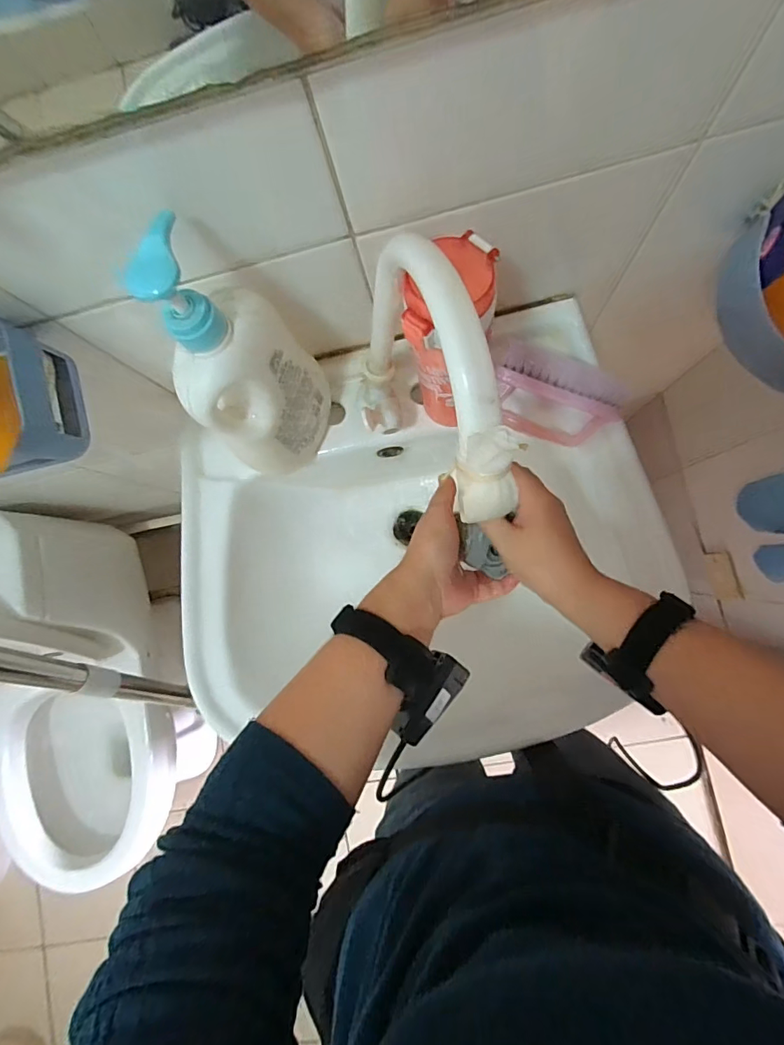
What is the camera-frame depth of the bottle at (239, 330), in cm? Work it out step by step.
Edges: (138, 244), (313, 460)
True size across the line of sight ≈ 22.9 cm
Apparent size = √((313 - 138)² + (460 - 244)²) = 278 px
Focal length ≈ 480 px
Depth = focal length × true size / apparent size = 480 × 22.9 / 278 = 39.5 cm
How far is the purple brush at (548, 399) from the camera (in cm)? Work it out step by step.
Edges: (494, 365), (623, 402)
True size across the line of sight ≈ 13.3 cm
Apparent size = √((623 - 494)² + (402 - 365)²) = 134 px
Depth = focal length × true size / apparent size = 480 × 13.3 / 134 = 47.6 cm
